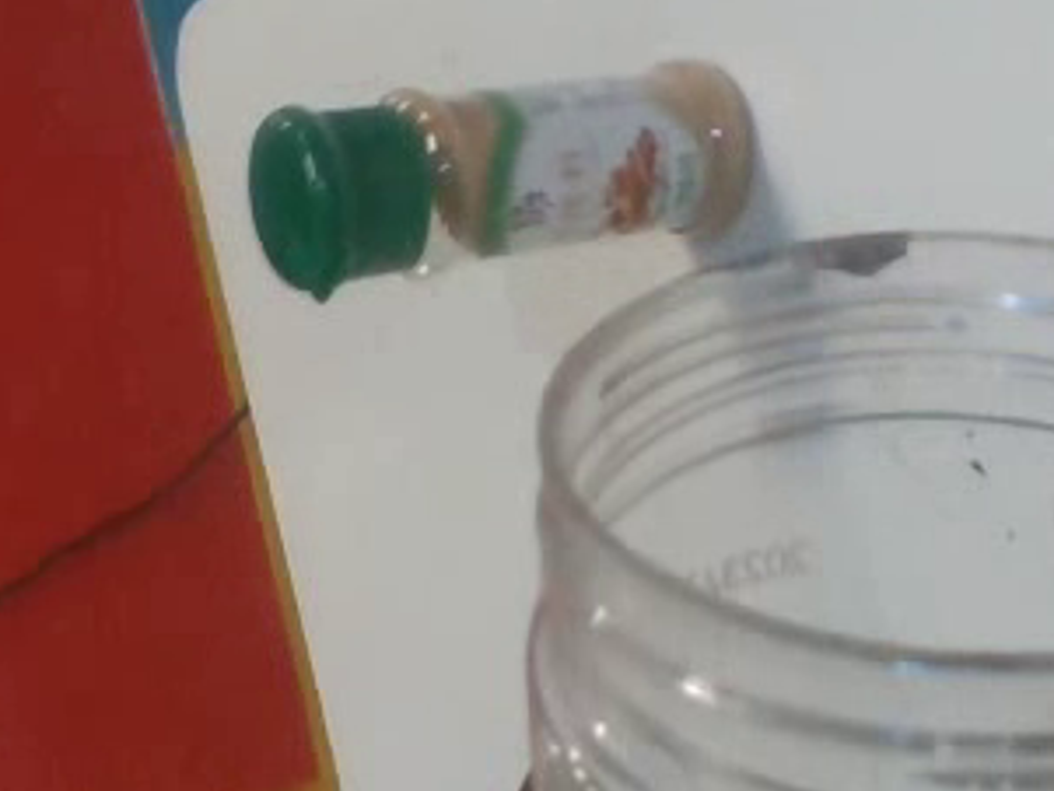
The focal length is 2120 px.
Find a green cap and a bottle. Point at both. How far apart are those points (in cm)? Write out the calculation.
Green cap: pixel (341, 176), depth ≈ 39.6 cm
Bottle: pixel (411, 183), depth ≈ 40.4 cm
Difference in the image plane ≈ 1.3 cm
Depth difference = 40.4 - 39.6 = 0.8 cm
Straight-line distance = √(difference in the image plane² + depth difference²) = √(1.3² + 0.8²) = 1.5 cm
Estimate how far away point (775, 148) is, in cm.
43.5
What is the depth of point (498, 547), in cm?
56.7
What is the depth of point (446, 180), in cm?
40.8
